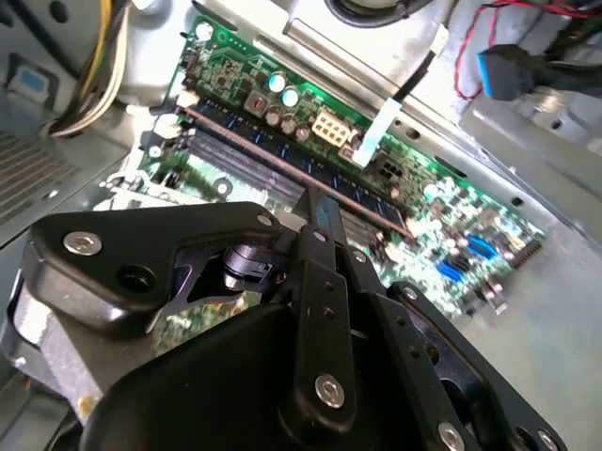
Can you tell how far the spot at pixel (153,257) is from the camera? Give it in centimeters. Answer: 7.6cm or so.
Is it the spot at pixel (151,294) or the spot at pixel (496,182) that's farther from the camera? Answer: The spot at pixel (496,182), it's more distant.
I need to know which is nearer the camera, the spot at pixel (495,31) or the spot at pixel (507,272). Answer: Going with the spot at pixel (495,31).
